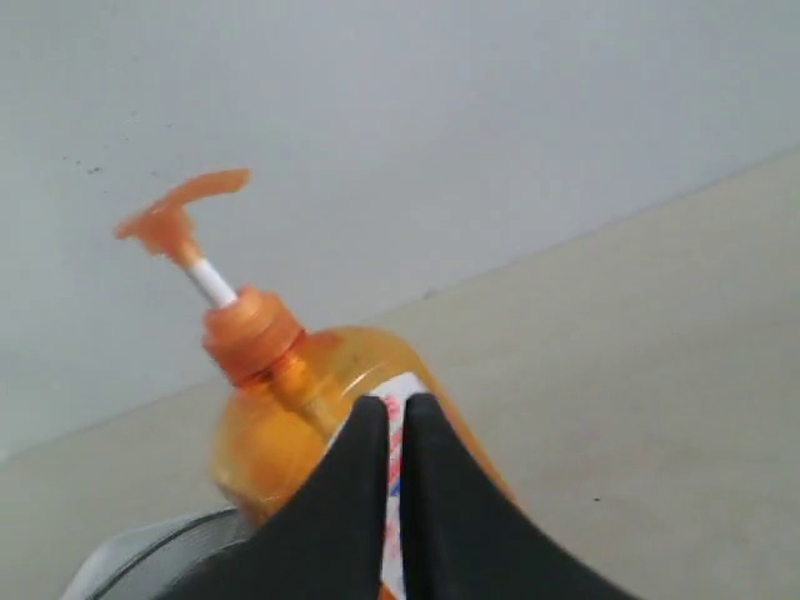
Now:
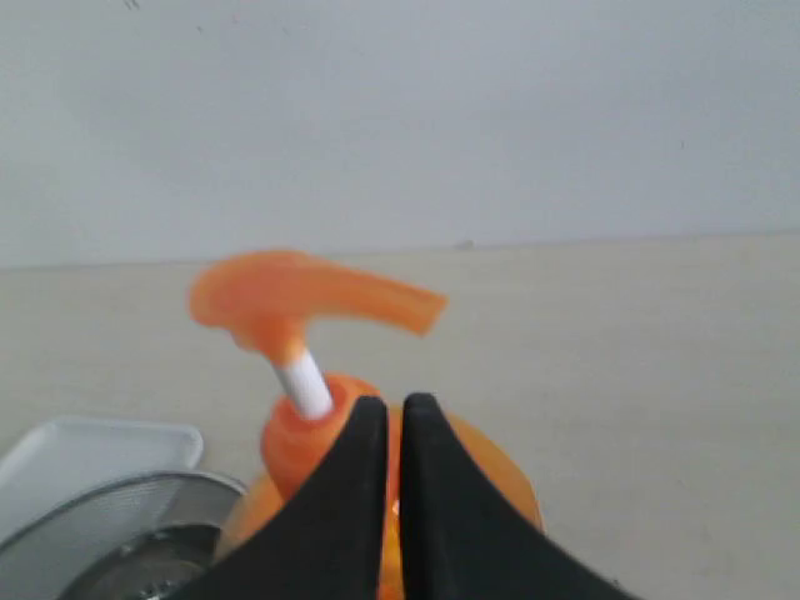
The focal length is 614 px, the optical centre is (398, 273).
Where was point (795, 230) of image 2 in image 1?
[686, 190]
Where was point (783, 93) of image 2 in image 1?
[621, 83]
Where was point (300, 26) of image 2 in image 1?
[233, 150]
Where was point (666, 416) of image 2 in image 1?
[606, 357]
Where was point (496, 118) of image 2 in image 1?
[410, 173]
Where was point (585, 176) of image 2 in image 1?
[498, 199]
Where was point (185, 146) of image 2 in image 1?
[166, 279]
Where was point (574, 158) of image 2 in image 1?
[483, 187]
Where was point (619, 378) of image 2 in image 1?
[564, 344]
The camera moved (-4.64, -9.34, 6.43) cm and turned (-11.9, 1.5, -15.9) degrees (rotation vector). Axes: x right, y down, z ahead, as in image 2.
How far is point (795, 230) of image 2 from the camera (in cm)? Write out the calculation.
Match in image 1: (686, 190)
Lens distortion: small
Corrected for the turn = (686, 190) rotated by (11.9, -1.5, 15.9) degrees = (707, 142)
Disparity in x = 707 − 795 = -88 px
Pixels from centre = 707 − 398 = 309 px
Depth = (focal length × move right − pixels from centre × move ahead) ÷ disparity = (614 × (-4.64) − 309 × 6.43) ÷ (-88) = (-2848.96 − 1986.87) ÷ (-88) = -4835.83 ÷ (-88) = 55.0 cm
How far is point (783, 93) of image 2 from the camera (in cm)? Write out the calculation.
Match in image 1: (621, 83)
Lens distortion: small
Corrected for the turn = (621, 83) rotated by (11.9, -1.5, 15.9) degrees = (685, 10)
Disparity in x = 685 − 783 = -98 px
Pixels from centre = 685 − 398 = 287 px
Depth = (focal length × move right − pixels from centre × move ahead) ÷ disparity = (614 × (-4.64) − 287 × 6.43) ÷ (-98) = (-2848.96 − 1845.41) ÷ (-98) = -4694.37 ÷ (-98) = 47.9 cm
